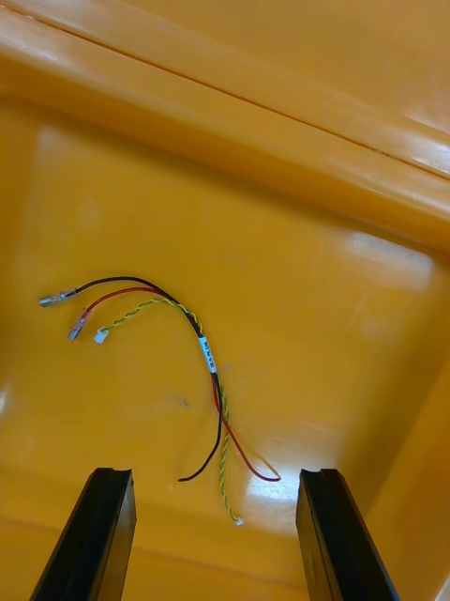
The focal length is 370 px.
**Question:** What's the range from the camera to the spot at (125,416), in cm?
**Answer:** 23.8cm

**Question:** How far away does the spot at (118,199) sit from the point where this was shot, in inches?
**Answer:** 8.1in

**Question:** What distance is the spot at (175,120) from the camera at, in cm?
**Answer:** 13.9cm

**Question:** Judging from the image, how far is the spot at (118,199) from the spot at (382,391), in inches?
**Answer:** 8.1in

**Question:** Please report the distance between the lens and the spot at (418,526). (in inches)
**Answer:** 9.2in

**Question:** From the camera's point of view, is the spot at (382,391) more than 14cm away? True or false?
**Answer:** true

